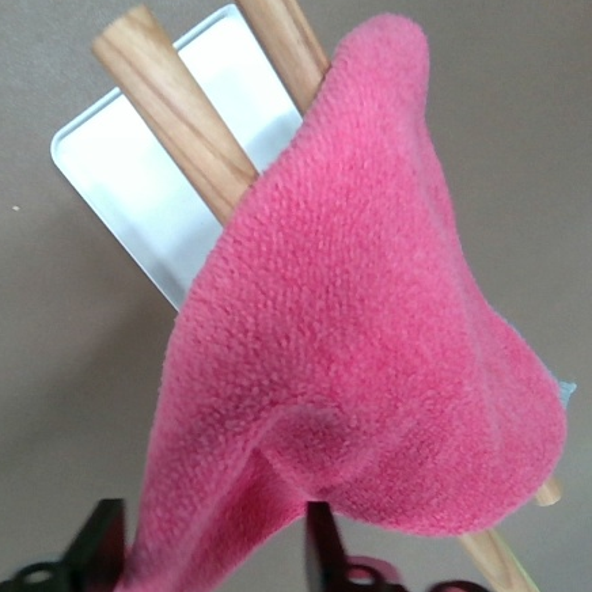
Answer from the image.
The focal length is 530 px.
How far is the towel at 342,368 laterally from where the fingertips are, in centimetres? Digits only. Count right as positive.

3.2

